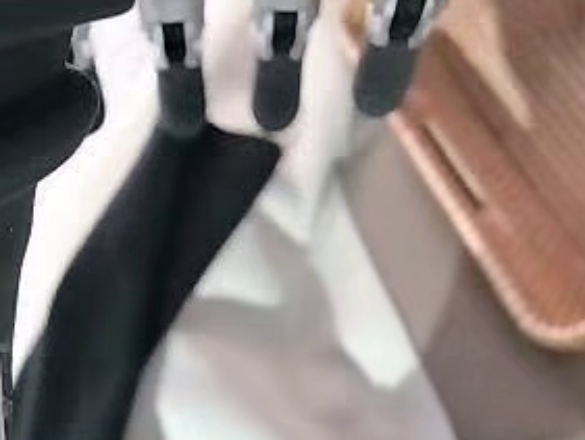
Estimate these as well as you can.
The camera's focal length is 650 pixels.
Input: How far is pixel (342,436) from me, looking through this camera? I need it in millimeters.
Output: 383 millimeters
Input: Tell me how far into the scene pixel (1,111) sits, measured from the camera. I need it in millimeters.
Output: 60 millimeters
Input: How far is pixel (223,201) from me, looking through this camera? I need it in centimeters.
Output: 41.0 centimeters
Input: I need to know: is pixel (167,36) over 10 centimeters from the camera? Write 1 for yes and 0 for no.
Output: 1
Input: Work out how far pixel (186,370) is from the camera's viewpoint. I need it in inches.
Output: 14.4 inches
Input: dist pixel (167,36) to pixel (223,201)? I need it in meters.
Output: 0.263 meters
